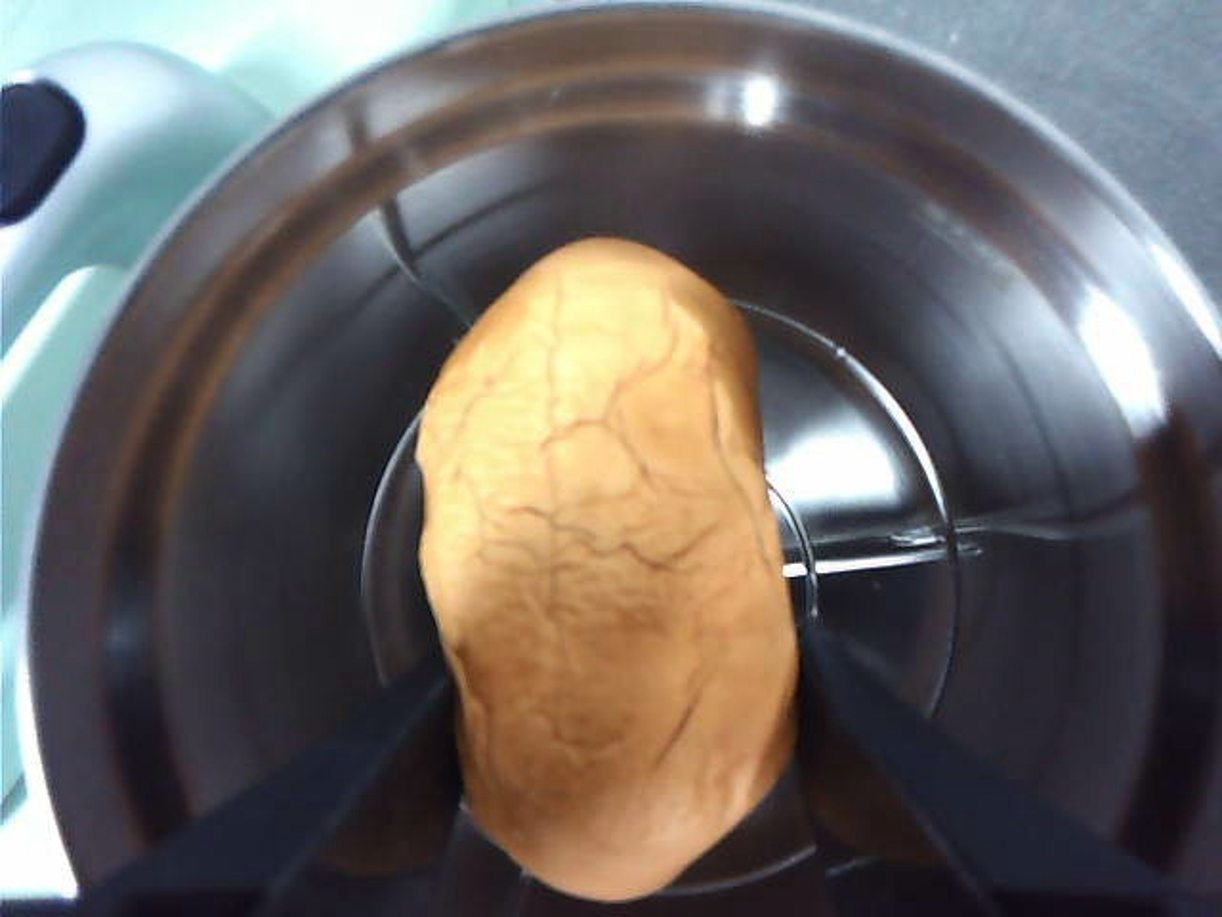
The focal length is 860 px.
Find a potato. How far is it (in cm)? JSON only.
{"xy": [608, 562], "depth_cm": 10.4}
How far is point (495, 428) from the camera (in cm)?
10.9
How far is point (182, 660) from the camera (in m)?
0.131
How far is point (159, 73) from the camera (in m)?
0.134
